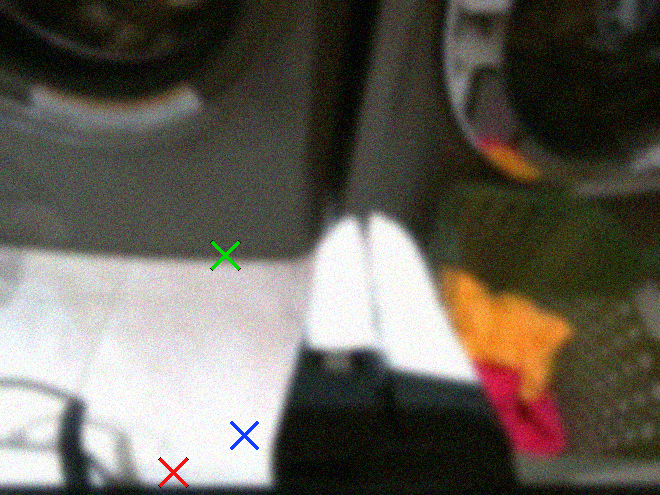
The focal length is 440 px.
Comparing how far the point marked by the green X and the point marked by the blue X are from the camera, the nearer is the point marked by the blue X.
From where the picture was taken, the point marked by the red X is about 66.2 cm away.
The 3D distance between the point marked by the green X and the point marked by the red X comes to 39.9 cm.
